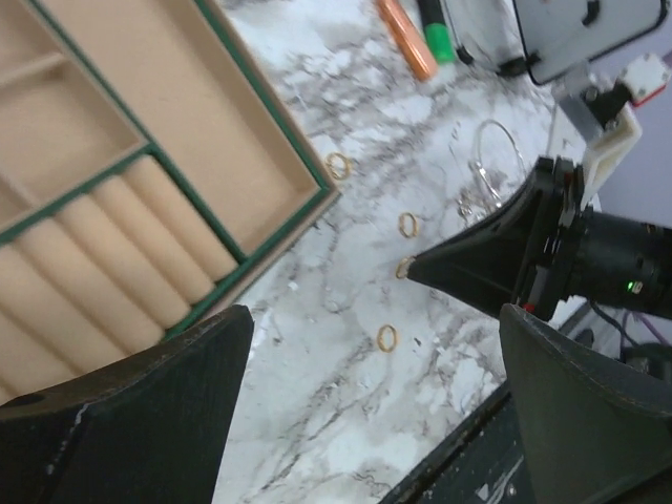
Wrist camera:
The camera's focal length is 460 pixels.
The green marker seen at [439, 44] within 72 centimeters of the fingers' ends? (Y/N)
Y
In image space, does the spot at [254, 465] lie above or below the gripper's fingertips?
below
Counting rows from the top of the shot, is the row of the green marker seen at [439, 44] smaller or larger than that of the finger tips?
smaller
